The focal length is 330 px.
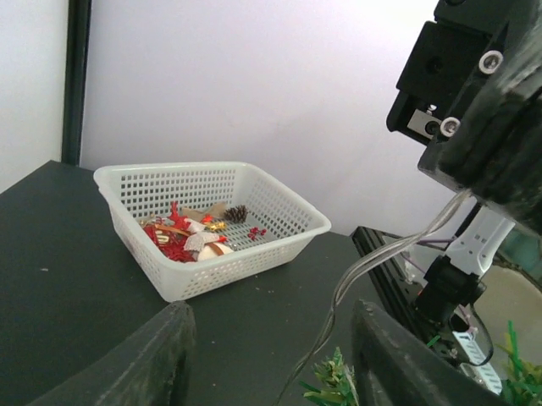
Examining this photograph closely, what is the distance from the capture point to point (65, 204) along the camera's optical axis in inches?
22.87

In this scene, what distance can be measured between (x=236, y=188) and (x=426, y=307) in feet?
1.471

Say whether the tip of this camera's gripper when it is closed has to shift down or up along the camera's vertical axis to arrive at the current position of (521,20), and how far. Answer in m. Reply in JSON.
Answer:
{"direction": "up", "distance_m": 0.074}

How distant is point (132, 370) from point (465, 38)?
14.7 cm

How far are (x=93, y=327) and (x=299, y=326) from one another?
0.935 ft

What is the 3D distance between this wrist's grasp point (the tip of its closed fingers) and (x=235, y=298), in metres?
0.443

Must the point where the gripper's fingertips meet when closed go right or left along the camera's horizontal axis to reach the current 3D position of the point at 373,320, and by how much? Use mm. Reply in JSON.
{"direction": "right", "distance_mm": 22}

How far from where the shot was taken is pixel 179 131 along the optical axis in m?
0.755

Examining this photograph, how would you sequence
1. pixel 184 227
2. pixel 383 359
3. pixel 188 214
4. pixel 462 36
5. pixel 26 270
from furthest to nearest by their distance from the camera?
pixel 188 214 > pixel 184 227 > pixel 26 270 > pixel 462 36 > pixel 383 359

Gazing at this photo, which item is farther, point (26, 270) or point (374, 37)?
point (374, 37)

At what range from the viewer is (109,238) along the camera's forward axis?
54.3 cm

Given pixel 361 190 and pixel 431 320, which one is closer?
pixel 431 320

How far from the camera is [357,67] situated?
71.7 centimetres

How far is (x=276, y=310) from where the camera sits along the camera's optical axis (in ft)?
1.725

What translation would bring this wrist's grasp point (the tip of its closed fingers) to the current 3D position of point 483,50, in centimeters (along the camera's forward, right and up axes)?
(2.4, 7.6, 9.0)

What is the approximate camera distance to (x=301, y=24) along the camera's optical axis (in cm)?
67.2

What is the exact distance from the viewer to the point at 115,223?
52.2 centimetres

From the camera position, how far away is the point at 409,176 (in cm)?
85.1

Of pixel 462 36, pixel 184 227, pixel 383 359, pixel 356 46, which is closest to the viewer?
pixel 383 359

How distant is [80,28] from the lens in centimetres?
62.5

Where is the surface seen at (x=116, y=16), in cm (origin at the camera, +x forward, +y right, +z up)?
(64.1, -30.4, 36.9)

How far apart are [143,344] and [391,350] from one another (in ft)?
0.163

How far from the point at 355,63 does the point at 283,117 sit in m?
0.192

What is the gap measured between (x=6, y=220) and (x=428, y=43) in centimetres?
60.2

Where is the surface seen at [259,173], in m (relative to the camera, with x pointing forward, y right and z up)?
(0.725, -0.028, 0.069)

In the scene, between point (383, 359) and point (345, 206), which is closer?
point (383, 359)

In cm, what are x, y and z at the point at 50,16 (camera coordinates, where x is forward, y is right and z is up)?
(56.4, -38.1, 32.4)
